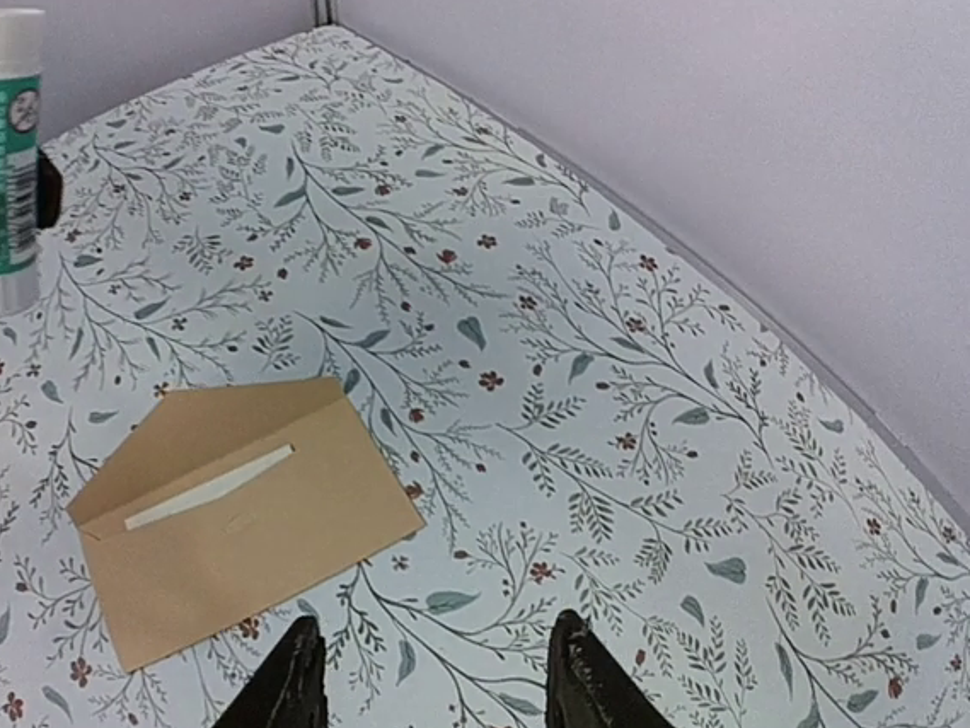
**Determine whether the floral cloth seen at (616, 450) lies to the left or right of the gripper fingers in image coordinates.**
Right.

**Can you say whether the gripper must move left to come in line with the white cap seen at (2, 36), which is not moving?**
Yes.

**Someone wants to drag the envelope to the floral cloth seen at (616, 450). Do they drag it right or left in the picture?**
Right.

